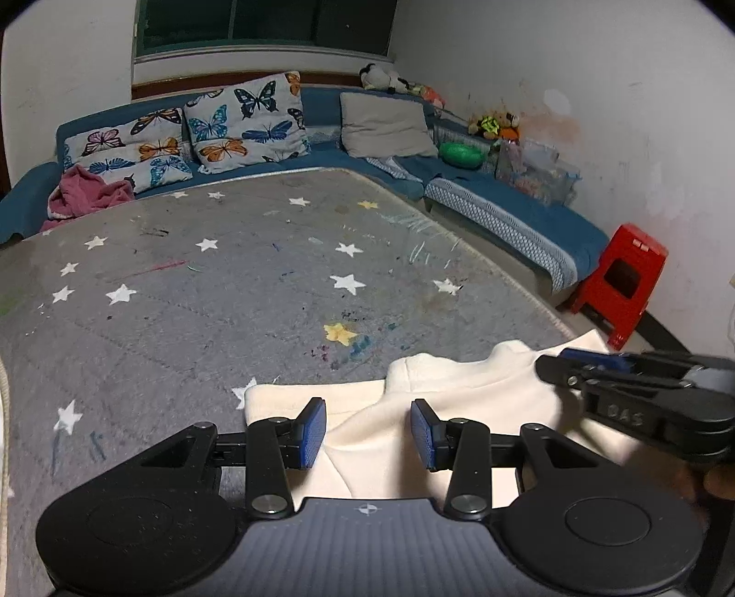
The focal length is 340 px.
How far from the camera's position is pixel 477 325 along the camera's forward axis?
0.845 feet

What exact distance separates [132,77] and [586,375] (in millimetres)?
2052

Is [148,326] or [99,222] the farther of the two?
[99,222]

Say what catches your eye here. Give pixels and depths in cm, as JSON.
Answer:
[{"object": "grey star-patterned table cover", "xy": [230, 285], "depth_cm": 25.2}, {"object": "cream fleece garment", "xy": [460, 409], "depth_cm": 17.6}]

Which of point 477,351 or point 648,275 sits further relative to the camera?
point 648,275

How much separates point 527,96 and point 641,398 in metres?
2.12

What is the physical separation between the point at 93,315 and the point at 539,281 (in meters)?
1.30

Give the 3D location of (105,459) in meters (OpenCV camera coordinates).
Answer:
(-0.142, 0.074, 0.131)

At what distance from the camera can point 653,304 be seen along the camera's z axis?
1323 millimetres

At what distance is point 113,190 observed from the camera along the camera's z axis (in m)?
0.88

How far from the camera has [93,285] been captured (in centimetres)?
22.6

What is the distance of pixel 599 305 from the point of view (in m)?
1.32

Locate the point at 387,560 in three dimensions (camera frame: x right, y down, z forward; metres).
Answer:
(0.003, 0.039, 0.046)

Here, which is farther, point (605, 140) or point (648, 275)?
point (605, 140)

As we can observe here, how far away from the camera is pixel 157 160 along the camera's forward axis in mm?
1127

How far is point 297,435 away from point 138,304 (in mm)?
204

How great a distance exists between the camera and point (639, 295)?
3.819 ft

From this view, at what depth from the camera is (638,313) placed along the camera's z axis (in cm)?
118.9
